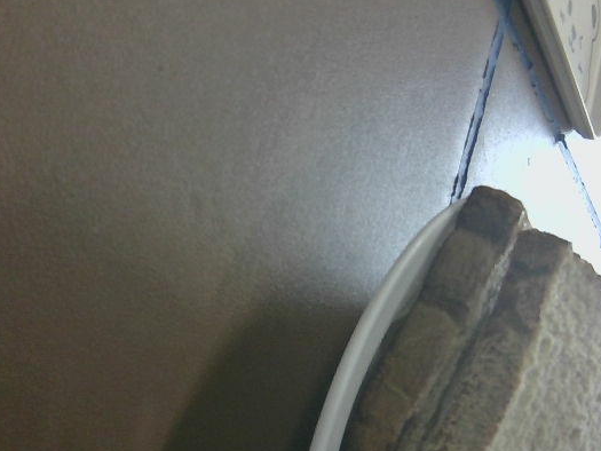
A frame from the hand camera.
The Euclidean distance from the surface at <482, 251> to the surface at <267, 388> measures 8 centimeters.
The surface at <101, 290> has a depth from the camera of 11 centimeters.
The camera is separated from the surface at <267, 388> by 16 centimeters.
